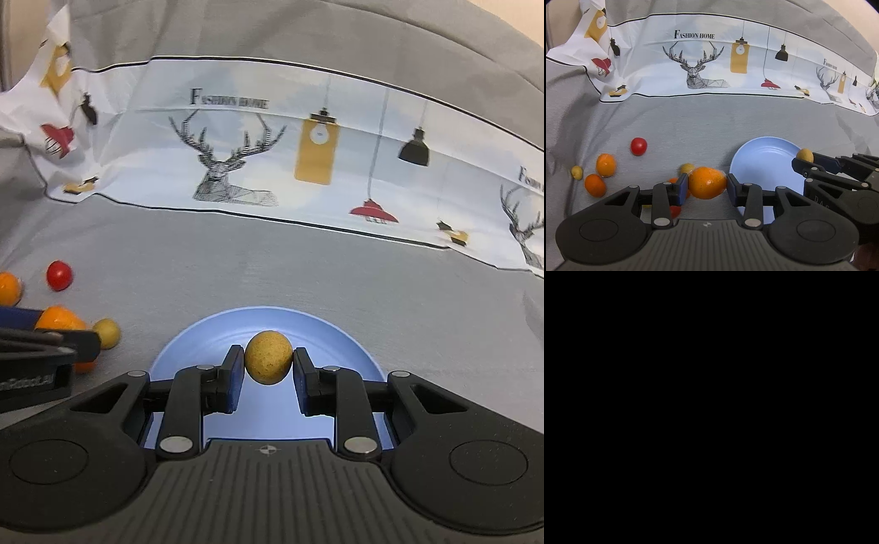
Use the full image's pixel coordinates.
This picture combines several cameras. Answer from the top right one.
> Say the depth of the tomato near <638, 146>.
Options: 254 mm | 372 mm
254 mm
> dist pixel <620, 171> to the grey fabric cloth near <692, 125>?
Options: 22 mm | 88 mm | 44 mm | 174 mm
174 mm
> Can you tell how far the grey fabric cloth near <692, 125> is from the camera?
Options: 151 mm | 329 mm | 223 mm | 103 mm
329 mm
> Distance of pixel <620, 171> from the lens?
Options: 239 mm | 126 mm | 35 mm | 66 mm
239 mm
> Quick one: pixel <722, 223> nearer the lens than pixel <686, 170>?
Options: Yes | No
Yes
